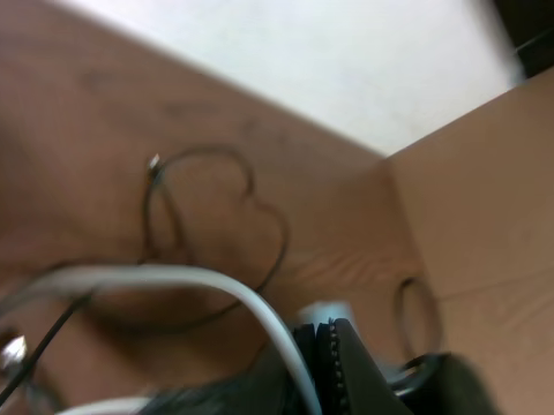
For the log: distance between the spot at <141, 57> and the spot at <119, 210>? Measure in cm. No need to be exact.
Approximately 23 cm
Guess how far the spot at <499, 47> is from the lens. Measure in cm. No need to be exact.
Approximately 69 cm
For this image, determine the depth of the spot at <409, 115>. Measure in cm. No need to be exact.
Approximately 86 cm
